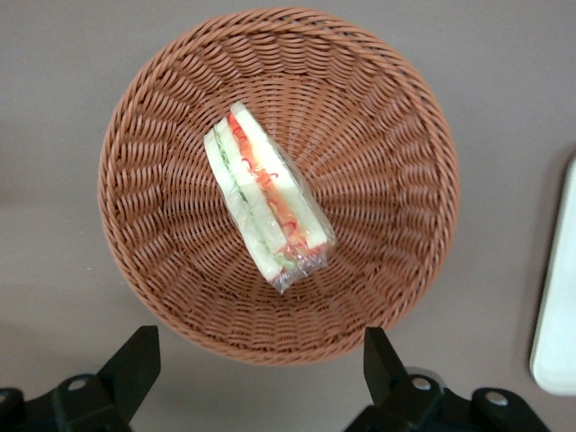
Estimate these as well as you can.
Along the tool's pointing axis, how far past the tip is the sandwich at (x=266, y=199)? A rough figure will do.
81 mm
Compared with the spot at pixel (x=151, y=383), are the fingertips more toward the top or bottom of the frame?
top
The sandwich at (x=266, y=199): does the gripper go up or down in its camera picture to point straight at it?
up
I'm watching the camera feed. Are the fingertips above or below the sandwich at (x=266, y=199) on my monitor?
below
